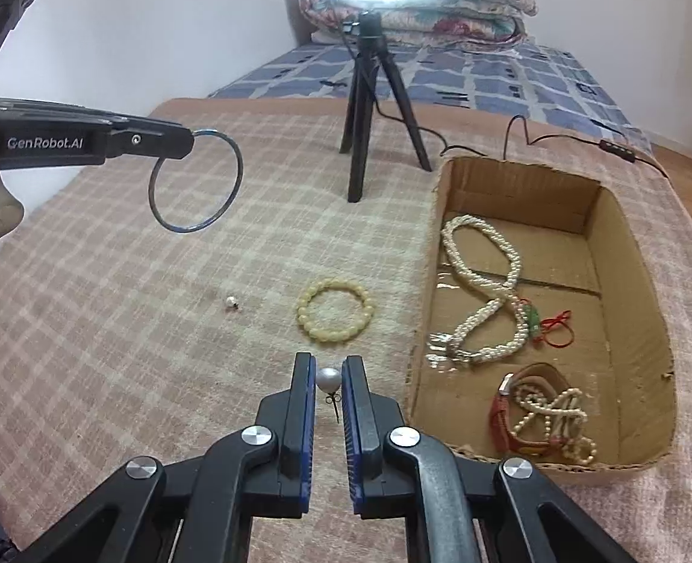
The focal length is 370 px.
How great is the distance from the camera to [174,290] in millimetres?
314

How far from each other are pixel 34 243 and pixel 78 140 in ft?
1.443

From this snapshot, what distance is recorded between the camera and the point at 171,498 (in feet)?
0.189

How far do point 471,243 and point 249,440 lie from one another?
28.5 cm

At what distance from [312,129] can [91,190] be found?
35.9cm

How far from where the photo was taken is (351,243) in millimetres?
341

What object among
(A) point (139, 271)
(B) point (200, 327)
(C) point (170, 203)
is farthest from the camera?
(C) point (170, 203)

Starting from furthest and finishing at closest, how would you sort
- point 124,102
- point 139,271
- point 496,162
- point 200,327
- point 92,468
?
point 124,102, point 139,271, point 496,162, point 200,327, point 92,468

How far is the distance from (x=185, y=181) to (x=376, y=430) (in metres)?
0.454

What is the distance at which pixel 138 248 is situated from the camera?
1.169ft

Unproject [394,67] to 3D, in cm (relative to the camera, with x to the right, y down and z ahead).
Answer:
(5.5, -22.7, 34.6)

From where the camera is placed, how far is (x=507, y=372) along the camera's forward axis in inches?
9.20

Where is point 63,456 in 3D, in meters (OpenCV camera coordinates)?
(-0.216, 0.140, 0.202)

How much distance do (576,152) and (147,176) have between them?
0.633m

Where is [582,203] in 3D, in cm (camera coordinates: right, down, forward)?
(23.1, -7.3, 30.3)

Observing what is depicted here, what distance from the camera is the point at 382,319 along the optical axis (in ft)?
0.920

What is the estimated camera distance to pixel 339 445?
0.712 ft

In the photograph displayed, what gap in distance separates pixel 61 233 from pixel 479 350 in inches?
20.16

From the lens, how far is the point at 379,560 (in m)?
0.165

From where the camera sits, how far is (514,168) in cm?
30.8

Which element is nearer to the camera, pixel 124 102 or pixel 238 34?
pixel 124 102

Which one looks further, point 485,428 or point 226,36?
point 226,36

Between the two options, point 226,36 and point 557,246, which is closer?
point 557,246
